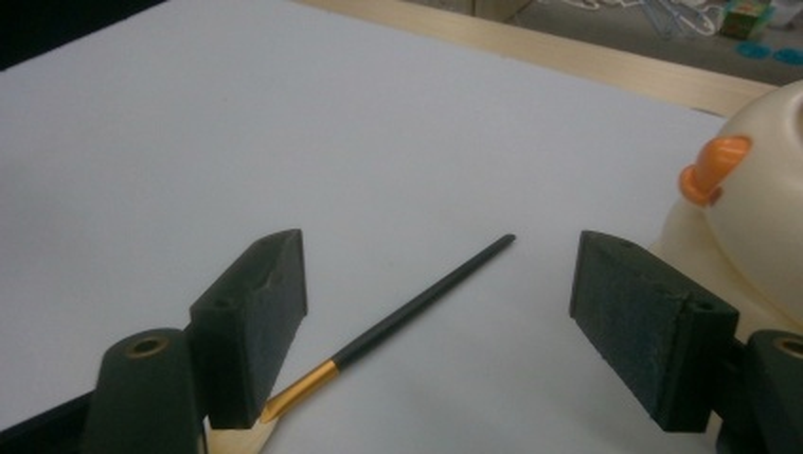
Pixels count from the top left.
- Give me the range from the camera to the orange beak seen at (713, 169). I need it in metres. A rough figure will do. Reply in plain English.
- The orange beak seen at (713, 169) sits 0.12 metres from the camera.
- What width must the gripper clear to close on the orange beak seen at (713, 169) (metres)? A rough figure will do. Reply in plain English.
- Edge to edge, the orange beak seen at (713, 169) spans 0.01 metres.
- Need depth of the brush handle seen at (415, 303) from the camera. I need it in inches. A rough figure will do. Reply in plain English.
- The distance from the camera to the brush handle seen at (415, 303) is 8 inches.
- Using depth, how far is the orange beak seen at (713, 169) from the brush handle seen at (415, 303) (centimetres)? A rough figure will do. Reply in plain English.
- The Euclidean distance from the orange beak seen at (713, 169) to the brush handle seen at (415, 303) measures 12 centimetres.
